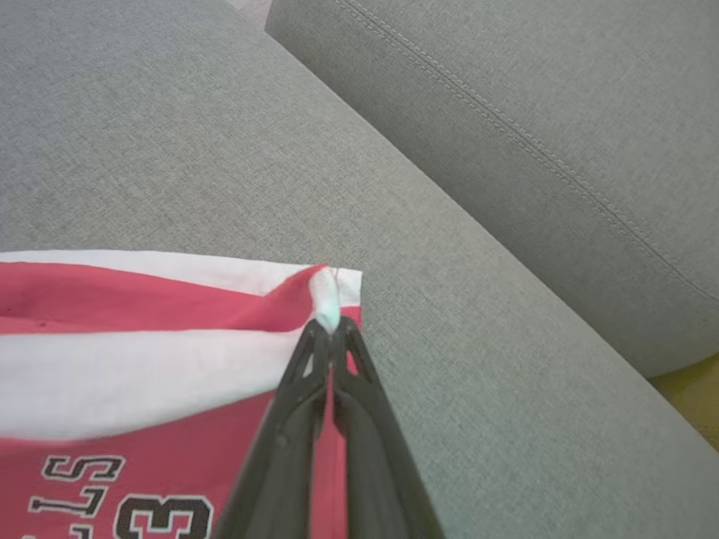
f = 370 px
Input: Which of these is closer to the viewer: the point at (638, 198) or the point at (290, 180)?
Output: The closer one is the point at (290, 180).
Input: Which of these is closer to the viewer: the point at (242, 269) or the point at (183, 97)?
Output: The closer one is the point at (242, 269).
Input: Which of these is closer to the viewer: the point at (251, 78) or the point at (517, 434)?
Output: The closer one is the point at (517, 434).
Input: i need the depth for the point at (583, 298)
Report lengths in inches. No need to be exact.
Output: Looks like 14 inches.
